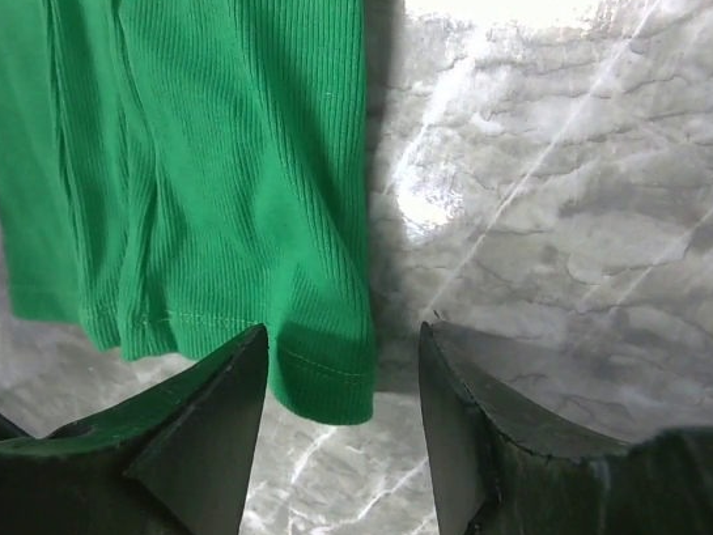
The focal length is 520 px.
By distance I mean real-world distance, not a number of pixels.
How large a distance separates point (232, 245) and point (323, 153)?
4.9 centimetres

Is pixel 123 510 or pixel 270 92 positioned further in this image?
pixel 270 92

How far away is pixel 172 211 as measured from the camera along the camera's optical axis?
16.9 centimetres

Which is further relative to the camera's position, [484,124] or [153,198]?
[153,198]

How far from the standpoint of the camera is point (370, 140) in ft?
0.467

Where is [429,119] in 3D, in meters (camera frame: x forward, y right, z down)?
(0.132, 0.019, -0.038)

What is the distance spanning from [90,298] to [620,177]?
17.4 centimetres

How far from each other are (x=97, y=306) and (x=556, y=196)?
0.158 metres

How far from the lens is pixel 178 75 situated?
14.9 cm

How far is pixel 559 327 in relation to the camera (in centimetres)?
13.0

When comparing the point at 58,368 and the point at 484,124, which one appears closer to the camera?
the point at 484,124

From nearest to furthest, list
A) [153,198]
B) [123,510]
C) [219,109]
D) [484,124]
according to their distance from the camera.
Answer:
[123,510], [484,124], [219,109], [153,198]

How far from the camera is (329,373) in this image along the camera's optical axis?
148 mm

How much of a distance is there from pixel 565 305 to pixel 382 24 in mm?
85

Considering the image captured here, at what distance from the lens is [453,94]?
0.127 m

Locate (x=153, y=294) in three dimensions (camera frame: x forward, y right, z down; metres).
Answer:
(0.174, -0.068, 0.009)

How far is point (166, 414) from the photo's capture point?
3.30 inches

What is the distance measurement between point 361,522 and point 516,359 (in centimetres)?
9.4

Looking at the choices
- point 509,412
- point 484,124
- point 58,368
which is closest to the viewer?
point 509,412

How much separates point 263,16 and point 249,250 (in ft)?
0.222

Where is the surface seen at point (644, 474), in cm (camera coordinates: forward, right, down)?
(3.6, 2.1, 1.5)

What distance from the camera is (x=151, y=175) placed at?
17.2cm

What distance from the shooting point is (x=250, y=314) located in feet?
0.557
